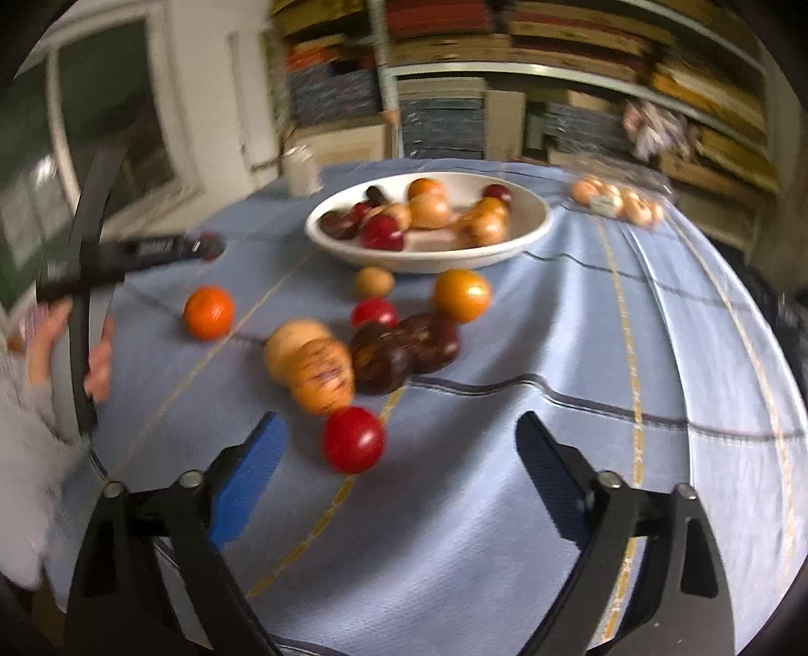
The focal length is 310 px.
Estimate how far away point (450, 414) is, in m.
0.161
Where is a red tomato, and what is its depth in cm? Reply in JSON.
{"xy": [354, 438], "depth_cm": 13.1}
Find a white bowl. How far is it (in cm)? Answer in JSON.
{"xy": [430, 254], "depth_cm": 21.1}
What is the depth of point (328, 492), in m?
0.133
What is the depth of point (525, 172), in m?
0.490
